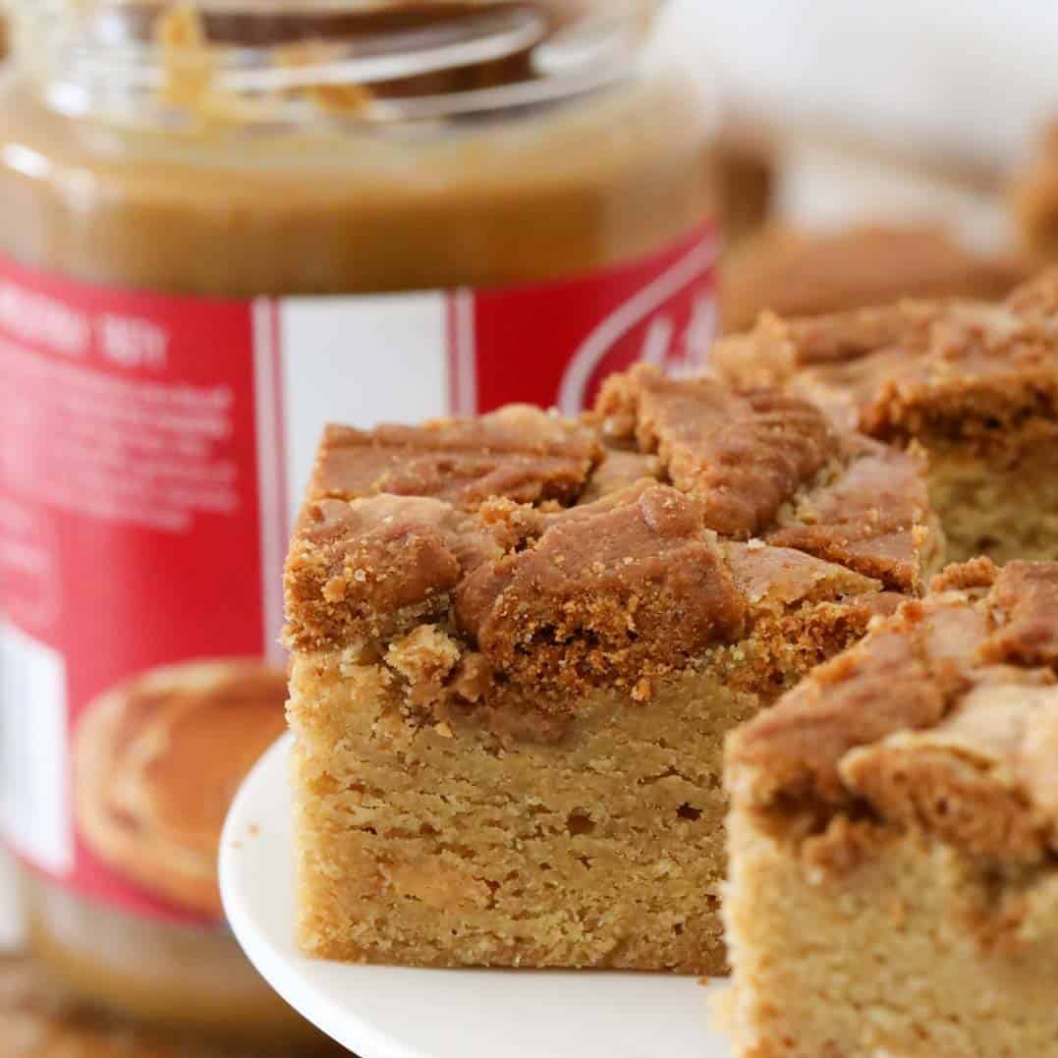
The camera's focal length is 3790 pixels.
The distance from the camera to the blondie square at pixel x=568, y=660 is 340 millimeters.
